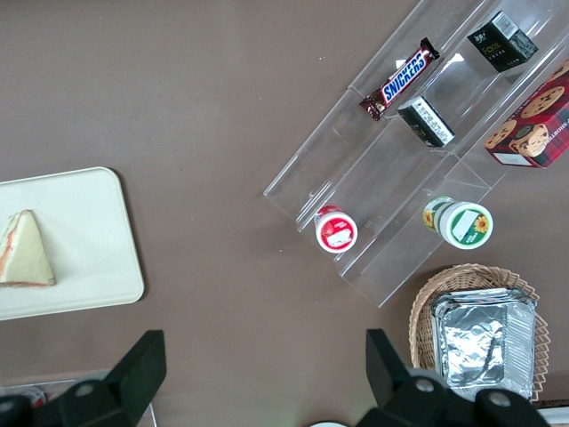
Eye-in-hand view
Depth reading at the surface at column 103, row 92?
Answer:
57.8 cm
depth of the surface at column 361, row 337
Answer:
67.1 cm
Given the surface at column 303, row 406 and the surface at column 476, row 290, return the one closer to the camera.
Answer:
the surface at column 476, row 290
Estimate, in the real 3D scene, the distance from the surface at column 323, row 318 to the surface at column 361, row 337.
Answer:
9.2 cm
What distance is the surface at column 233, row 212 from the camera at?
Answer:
61.0 cm
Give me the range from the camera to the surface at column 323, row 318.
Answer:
64.3 cm
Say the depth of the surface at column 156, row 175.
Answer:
60.2 cm
